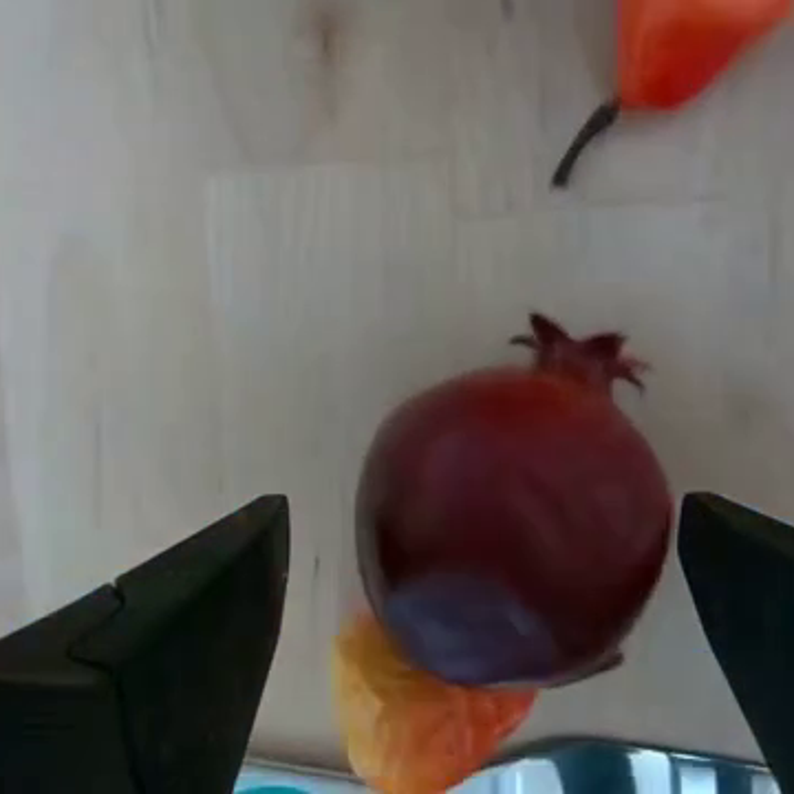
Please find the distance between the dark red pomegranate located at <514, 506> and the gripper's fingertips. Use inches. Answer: About 0.9in.
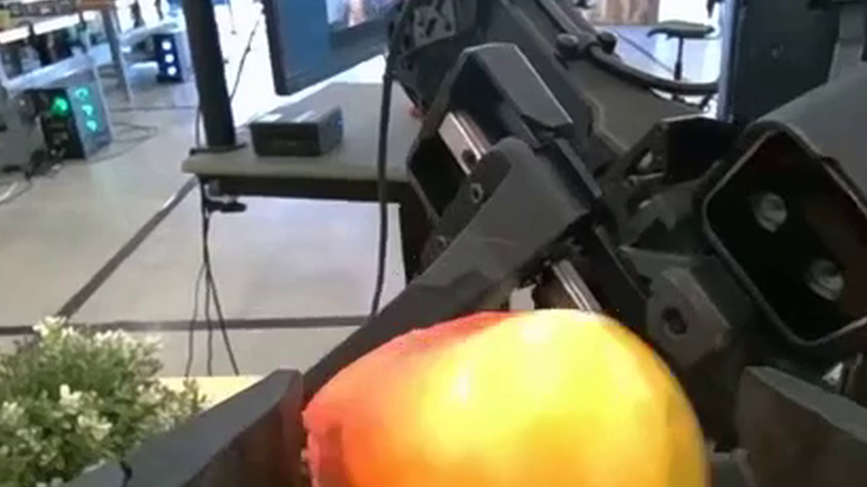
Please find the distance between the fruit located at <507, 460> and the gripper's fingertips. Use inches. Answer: About 1.3in.
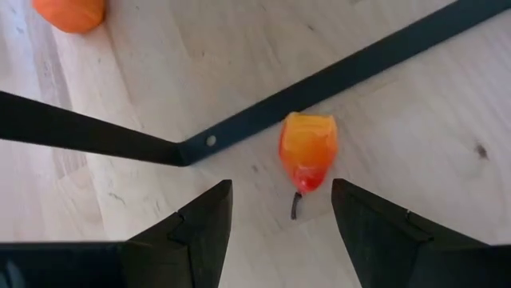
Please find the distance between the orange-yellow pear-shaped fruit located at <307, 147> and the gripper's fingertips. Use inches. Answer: About 0.8in.
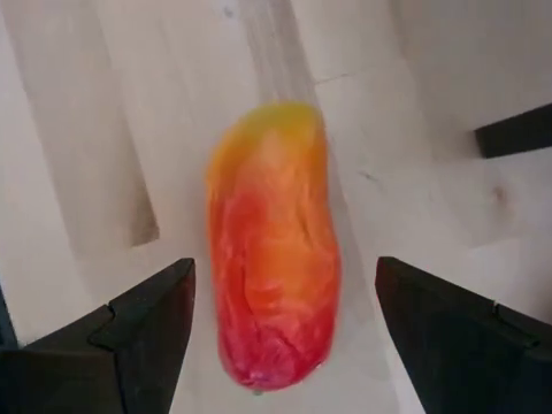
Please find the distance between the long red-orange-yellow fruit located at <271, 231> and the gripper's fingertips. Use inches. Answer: About 1.1in.
